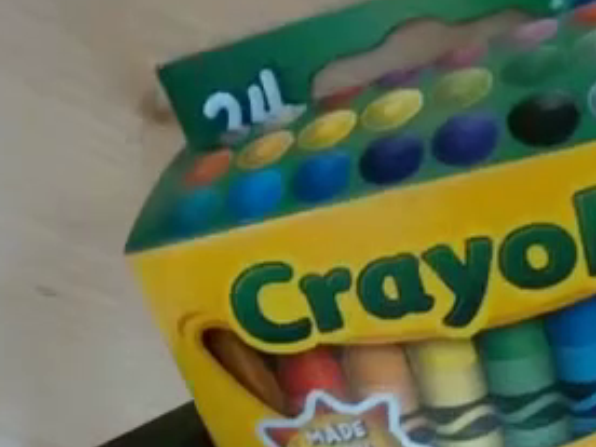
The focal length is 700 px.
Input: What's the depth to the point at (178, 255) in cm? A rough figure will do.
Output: 8
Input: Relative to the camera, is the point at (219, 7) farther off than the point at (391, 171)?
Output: yes
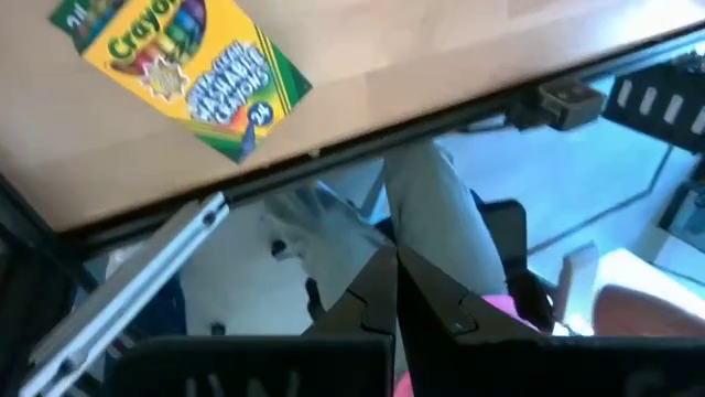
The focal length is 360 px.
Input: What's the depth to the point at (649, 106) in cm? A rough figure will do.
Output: 59
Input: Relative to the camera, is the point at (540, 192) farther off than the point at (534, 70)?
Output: yes
